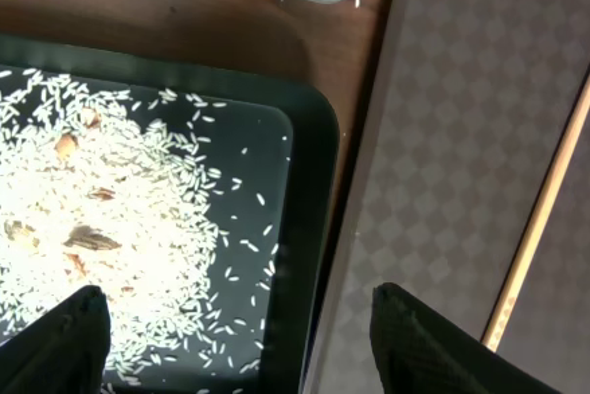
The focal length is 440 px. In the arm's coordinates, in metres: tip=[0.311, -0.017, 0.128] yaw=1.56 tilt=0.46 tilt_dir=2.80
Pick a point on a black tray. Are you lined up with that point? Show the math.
Black tray: at (276, 119)
Spot straight below the gripper: (193, 211)
Offset right in the picture: about 0.043 m
Offset up in the picture: about 0.048 m
Picture right, in the arm's axes = (cos(yaw), sin(yaw)) = (cos(1.56), sin(1.56)) = (0.011, 1.000)
Picture up, in the arm's axes = (-sin(yaw), cos(yaw)) = (-1.000, 0.011)
Move = offset right * picture right + offset up * picture up = 0.043 * (0.011, 1.000) + 0.048 * (-1.000, 0.011) = (-0.048, 0.044) m
New position = tip + move = (0.311, -0.017) + (-0.048, 0.044) = (0.263, 0.027) m
Distance to move = sqrt((-0.048)^2 + 0.044^2) = 0.065 m
Lined up (within 0.02 m)? 0.065 >= 0.02, so no
